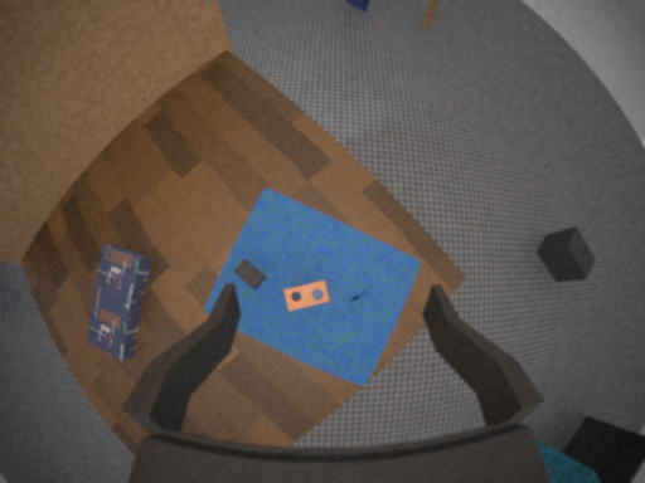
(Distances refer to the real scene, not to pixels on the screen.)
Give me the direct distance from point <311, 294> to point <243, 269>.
118 millimeters
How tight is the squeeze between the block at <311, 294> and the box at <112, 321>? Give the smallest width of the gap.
260 millimeters
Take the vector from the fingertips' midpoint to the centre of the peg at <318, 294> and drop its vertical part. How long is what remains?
2 millimeters
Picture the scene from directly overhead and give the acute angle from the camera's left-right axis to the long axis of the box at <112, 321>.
77°
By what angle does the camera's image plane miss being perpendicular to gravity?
10°
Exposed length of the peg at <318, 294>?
35 millimeters
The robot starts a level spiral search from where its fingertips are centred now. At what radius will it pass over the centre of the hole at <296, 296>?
31 millimeters
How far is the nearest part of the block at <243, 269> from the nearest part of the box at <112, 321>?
172 millimeters
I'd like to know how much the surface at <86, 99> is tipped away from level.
90°
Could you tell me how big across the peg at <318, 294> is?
15 millimeters
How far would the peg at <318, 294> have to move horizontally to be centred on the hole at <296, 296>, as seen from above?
30 millimeters
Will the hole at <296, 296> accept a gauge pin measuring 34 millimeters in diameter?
nope
